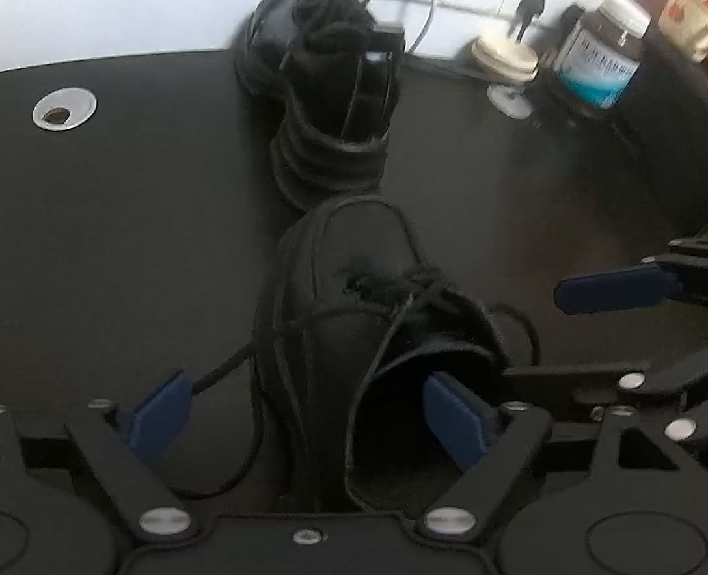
How far from the camera would you say the spot at pixel column 381, row 265 is? Roughly is fine. Seen from the camera, the spot at pixel column 381, row 265 lies at a depth of 26 cm.
Which is closer to the camera if you compare the spot at pixel column 176, row 134 and the spot at pixel column 21, row 432? Weighing the spot at pixel column 176, row 134 against the spot at pixel column 21, row 432 for camera distance, the nearer is the spot at pixel column 21, row 432.
I need to know: is the spot at pixel column 213, row 278 over 50 cm from the camera? Answer yes or no. No.
